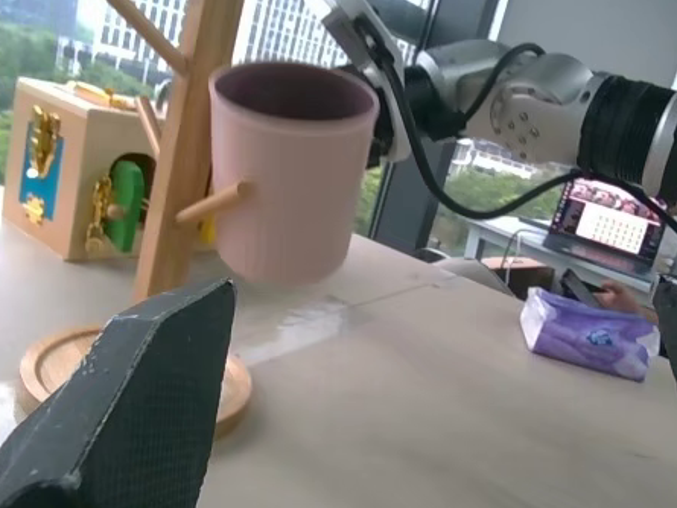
Question: Please determine how far apart the spot at (511, 117) and the mug at (285, 168) are. Use a full sentence.
Answer: The segment joining the spot at (511, 117) and the mug at (285, 168) has a length of 0.192 metres.

Question: Estimate the distance between the camera and the spot at (495, 341). Use a full sentence.
Answer: The z-distance from the camera to the spot at (495, 341) is 0.577 metres.

Question: How far does the spot at (399, 381) lie from the point of view of this shot? Use a full sentence.
Answer: The spot at (399, 381) is at a depth of 0.442 metres.

Question: How far from the camera would you say the mug at (285, 168) is? Use a full sentence.
Answer: In this image, the depth of the mug at (285, 168) is roughly 0.269 metres.

